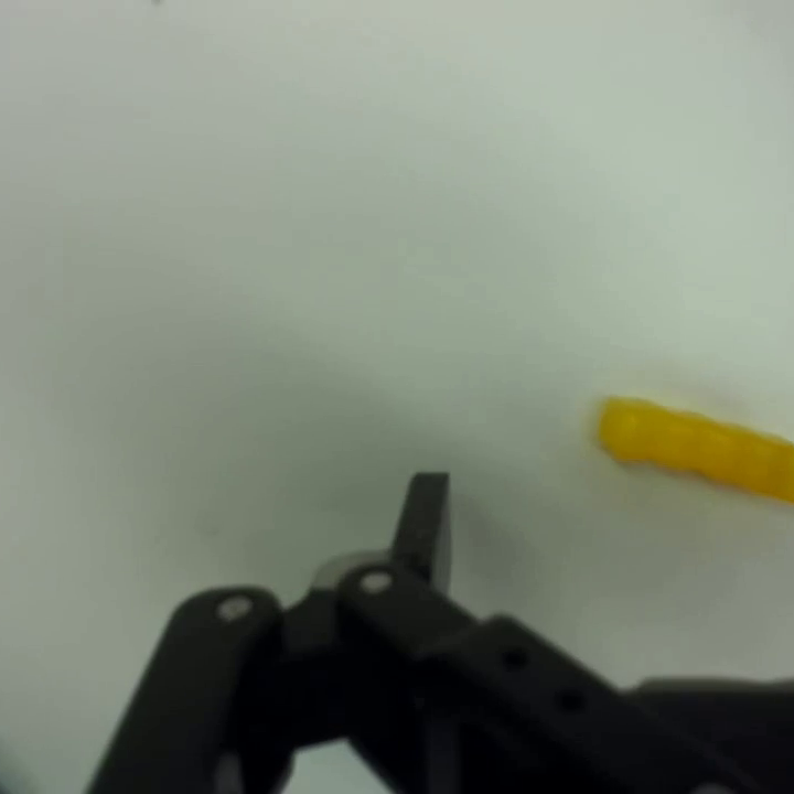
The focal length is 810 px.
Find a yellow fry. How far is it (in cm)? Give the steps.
Position in the image: (711, 450)
Edges: (704, 478), (718, 422)
Apparent size = √((718 - 704)² + (478 - 422)²) = 58 px
Real size ≈ 1.3 cm
Depth = focal length · real size / apparent size = 810 · 1.3 / 58 = 18.2 cm
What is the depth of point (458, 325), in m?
0.17
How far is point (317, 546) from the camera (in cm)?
18.2
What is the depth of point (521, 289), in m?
0.17
